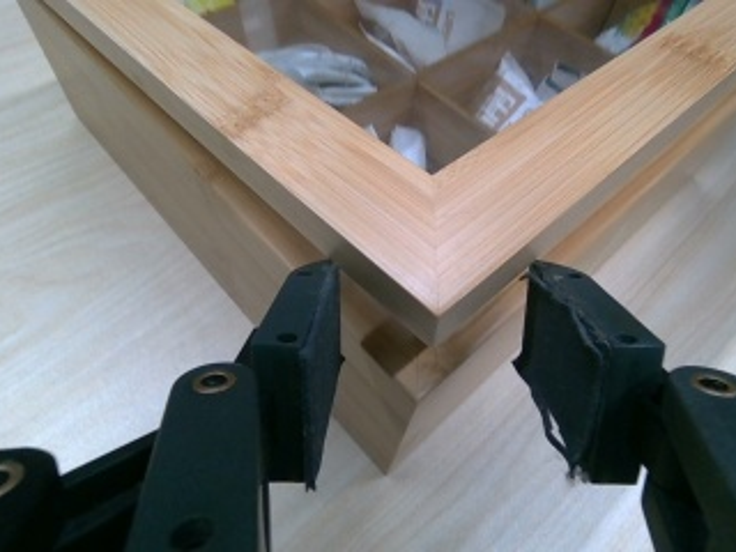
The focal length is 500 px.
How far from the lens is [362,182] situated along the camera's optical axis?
0.322 feet

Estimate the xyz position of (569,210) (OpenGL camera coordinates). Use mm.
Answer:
(39, 13, -94)

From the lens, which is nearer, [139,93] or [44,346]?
[139,93]

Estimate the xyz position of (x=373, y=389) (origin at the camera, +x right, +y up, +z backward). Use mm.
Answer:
(1, -26, -114)

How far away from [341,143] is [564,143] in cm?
4.7

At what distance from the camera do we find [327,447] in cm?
17.4

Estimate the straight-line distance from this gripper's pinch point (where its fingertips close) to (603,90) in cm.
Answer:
7.0

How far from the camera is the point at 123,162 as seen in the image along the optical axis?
226 millimetres

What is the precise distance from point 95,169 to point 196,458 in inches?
8.76

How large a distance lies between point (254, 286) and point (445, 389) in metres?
0.08

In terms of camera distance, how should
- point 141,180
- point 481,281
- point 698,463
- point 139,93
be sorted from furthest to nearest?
point 141,180 → point 139,93 → point 481,281 → point 698,463

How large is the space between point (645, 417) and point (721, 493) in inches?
0.79

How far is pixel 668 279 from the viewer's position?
220 millimetres

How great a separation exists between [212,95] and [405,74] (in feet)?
0.25

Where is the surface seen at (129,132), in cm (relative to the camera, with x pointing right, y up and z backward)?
(-8.7, 5.3, -18.6)

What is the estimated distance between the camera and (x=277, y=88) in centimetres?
12.1

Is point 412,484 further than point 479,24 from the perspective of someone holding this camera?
No

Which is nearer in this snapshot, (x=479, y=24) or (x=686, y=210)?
(x=479, y=24)

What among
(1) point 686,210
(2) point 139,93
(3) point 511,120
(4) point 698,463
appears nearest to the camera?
(4) point 698,463

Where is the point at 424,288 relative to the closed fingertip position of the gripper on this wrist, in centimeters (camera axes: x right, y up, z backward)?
(-0.6, 0.5, 2.7)

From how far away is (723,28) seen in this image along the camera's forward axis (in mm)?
148

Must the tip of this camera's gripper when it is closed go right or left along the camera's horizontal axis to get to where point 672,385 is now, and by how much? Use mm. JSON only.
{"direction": "right", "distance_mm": 25}

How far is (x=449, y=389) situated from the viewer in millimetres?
121

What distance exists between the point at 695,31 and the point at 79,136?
0.26 m

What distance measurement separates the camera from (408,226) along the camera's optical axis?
92 mm

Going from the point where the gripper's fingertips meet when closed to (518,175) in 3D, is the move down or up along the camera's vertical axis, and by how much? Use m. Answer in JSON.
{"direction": "up", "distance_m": 0.027}

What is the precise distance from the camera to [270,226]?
0.12m
